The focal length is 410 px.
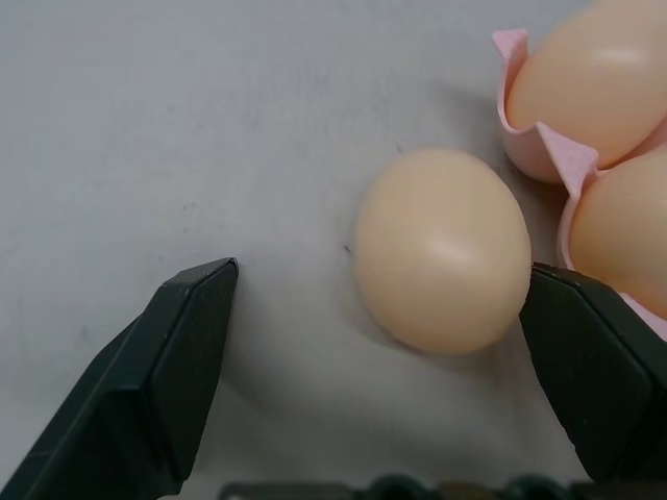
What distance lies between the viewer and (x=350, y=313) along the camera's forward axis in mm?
100

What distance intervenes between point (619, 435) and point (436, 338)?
3.3cm

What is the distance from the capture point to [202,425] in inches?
2.92

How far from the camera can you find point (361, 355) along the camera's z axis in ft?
0.314

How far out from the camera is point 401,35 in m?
0.154

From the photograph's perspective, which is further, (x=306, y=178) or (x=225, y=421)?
(x=306, y=178)

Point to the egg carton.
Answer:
[542,146]

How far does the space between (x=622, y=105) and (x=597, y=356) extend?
0.064 m

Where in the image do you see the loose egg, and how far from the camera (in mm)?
(443,249), 78 mm

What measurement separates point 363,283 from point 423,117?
0.243ft

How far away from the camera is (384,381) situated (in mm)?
93

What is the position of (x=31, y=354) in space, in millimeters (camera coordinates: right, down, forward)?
(-66, 22, 89)

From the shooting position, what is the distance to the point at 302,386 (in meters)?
0.091

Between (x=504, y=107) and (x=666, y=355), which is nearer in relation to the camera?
(x=666, y=355)

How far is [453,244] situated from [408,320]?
18 millimetres

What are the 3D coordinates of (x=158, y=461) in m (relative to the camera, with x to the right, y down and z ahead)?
(-0.028, 0.034, 0.065)

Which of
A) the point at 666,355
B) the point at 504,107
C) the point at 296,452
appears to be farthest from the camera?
the point at 504,107

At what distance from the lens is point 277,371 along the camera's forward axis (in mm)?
92

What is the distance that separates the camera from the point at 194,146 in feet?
0.386
